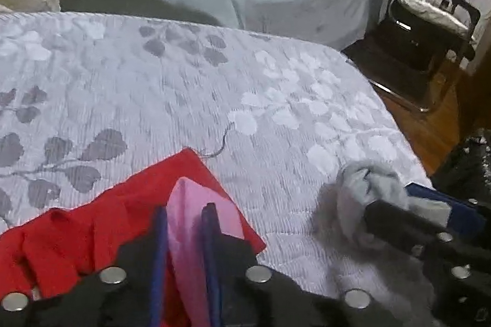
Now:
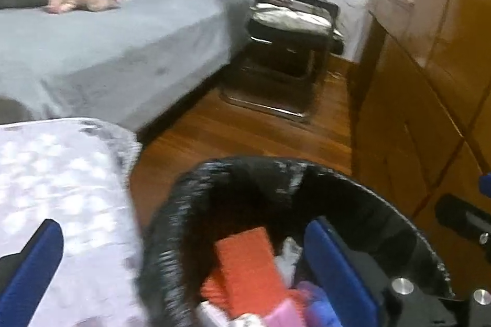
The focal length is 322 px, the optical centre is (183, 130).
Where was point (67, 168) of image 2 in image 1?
[355, 101]
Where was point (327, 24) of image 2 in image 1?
[464, 27]
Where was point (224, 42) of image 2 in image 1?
[363, 16]
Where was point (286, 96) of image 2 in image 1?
[406, 87]
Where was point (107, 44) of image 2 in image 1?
out of view
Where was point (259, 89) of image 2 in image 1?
[384, 73]
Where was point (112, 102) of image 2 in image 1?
hidden
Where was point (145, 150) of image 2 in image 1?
hidden
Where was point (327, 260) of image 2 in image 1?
on the gripper
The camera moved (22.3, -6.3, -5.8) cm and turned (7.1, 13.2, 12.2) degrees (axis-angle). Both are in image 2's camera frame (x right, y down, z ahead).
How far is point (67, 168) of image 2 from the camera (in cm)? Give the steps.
Match in image 1: (355, 101)
Lens distortion: too large to triangulate
Depth by eye ≈ 35.7 cm
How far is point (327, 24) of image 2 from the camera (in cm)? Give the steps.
Match in image 1: (464, 27)
Lens distortion: too large to triangulate
Depth by eye ≈ 134.8 cm
